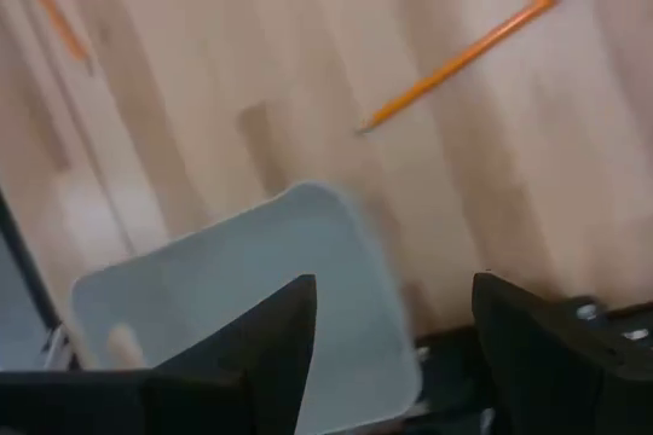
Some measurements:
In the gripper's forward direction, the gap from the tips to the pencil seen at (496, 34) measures 6.8 in.
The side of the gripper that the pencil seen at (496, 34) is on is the right.
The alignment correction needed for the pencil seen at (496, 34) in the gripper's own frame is 3.0 in to the right and 3.1 in up.
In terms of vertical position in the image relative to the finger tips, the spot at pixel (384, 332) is further down.
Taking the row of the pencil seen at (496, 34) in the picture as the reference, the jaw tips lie below it.
